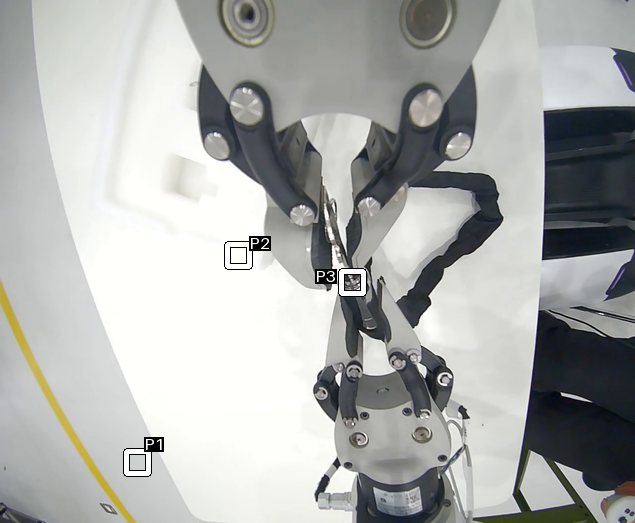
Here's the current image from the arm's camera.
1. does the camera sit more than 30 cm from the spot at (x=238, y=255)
Nope.
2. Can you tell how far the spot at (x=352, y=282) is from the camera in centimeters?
Approximately 13.5 cm.
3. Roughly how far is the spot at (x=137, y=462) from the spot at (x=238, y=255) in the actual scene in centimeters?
Approximately 187.5 cm.
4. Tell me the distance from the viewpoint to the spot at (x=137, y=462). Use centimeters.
Approximately 127.1 cm.
